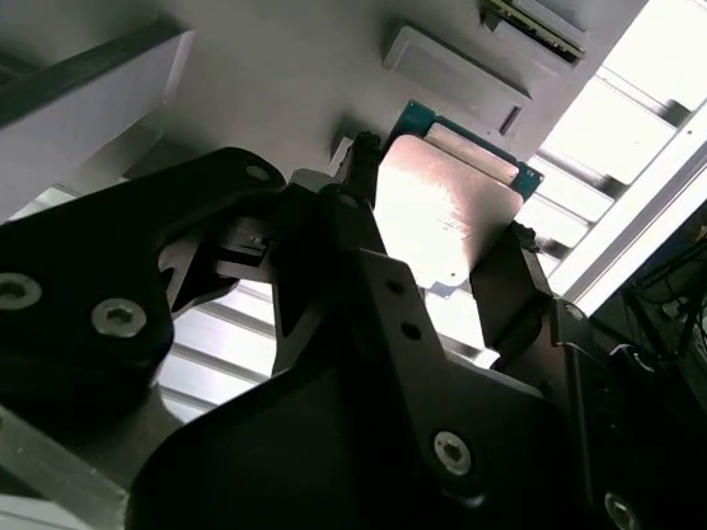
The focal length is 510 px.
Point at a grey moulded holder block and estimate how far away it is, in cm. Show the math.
Pixel: (418, 57)
Opposite edges: (392, 42), (519, 115)
Apparent size = √((519 - 392)² + (115 - 42)²) = 146 px
True size ≈ 5.5 cm
Depth = focal length · true size / apparent size = 510 · 5.5 / 146 = 19.2 cm
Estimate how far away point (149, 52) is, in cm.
16.3
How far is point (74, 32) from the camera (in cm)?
18.9
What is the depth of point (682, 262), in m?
1.147
